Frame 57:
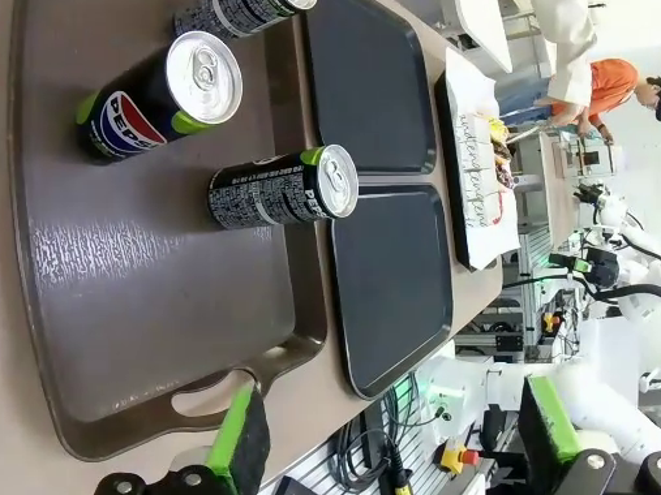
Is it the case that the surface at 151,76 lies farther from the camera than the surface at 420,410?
no
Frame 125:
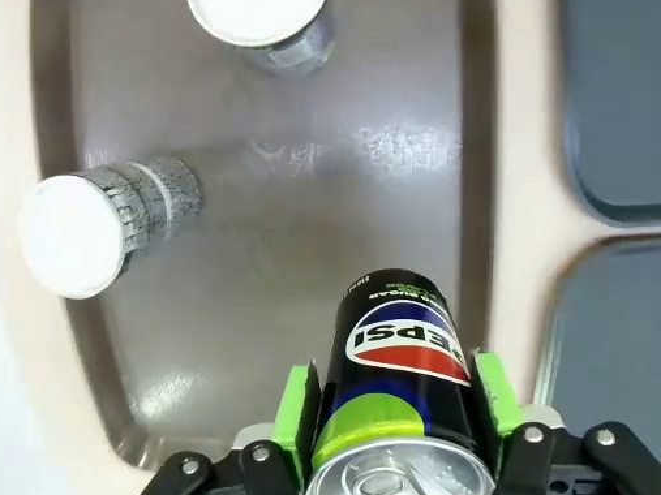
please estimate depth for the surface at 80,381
337 millimetres
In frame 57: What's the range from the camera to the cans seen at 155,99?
223 millimetres
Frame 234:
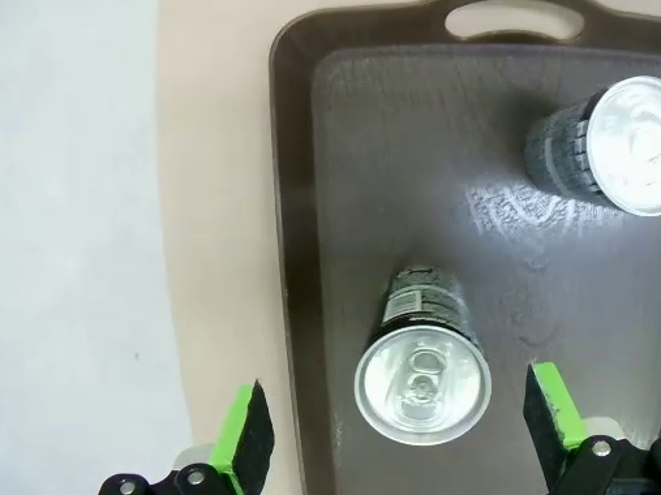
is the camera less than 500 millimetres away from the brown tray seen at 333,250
yes
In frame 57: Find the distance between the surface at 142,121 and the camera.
240 millimetres
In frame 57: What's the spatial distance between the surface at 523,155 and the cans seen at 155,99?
2896 millimetres
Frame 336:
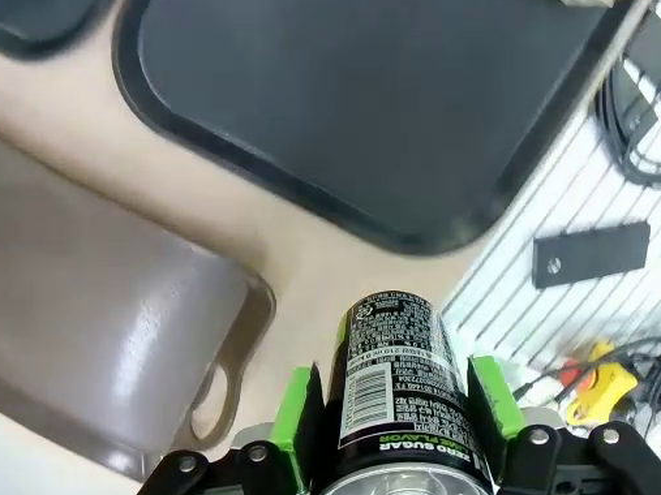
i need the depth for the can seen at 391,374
134 millimetres
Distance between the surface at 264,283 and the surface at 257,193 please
61 millimetres
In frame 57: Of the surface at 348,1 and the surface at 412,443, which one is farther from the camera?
the surface at 412,443
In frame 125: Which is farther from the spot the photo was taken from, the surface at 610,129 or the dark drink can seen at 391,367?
the surface at 610,129
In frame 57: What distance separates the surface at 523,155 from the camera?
2762 millimetres
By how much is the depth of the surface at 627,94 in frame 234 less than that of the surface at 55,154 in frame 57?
129 millimetres
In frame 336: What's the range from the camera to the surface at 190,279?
324 millimetres
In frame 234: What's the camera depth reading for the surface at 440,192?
273 millimetres
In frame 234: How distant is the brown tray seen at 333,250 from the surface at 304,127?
77 millimetres
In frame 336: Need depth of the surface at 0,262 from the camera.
316 millimetres
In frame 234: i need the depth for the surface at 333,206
285 millimetres
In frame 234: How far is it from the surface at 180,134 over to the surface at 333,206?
113 millimetres
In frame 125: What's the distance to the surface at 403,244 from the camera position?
298 millimetres
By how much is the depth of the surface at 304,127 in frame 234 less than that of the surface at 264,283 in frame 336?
42 millimetres
